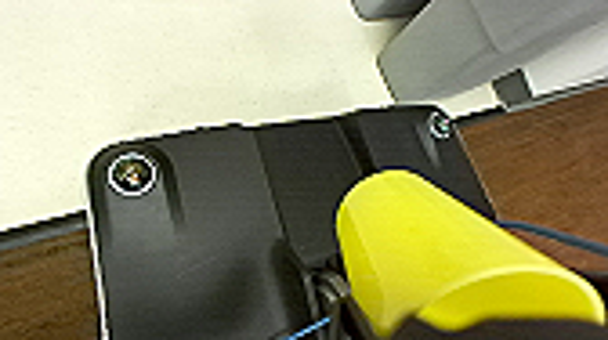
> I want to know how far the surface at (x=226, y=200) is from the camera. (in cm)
Around 45.2 centimeters
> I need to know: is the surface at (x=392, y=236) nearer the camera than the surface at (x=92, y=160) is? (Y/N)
Y
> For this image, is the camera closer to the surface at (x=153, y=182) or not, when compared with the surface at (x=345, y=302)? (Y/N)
N
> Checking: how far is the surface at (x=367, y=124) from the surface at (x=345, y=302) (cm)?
Around 47.6 centimeters
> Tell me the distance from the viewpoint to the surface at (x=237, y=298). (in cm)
Around 41.1 centimeters
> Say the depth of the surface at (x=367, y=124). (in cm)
Around 59.1 centimeters
